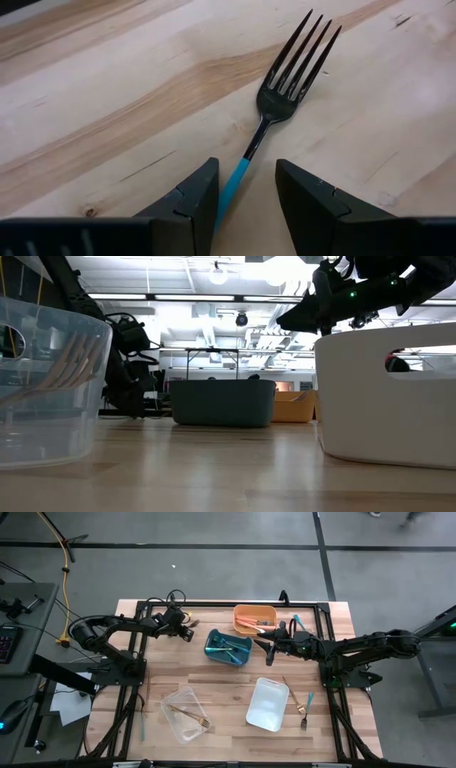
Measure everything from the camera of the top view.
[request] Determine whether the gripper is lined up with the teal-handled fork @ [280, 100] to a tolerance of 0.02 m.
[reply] No
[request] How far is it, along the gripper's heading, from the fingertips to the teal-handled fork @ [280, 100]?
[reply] Along the gripper's pointing direction, the teal-handled fork @ [280, 100] lies ahead of the fingertips by 0.006 m.
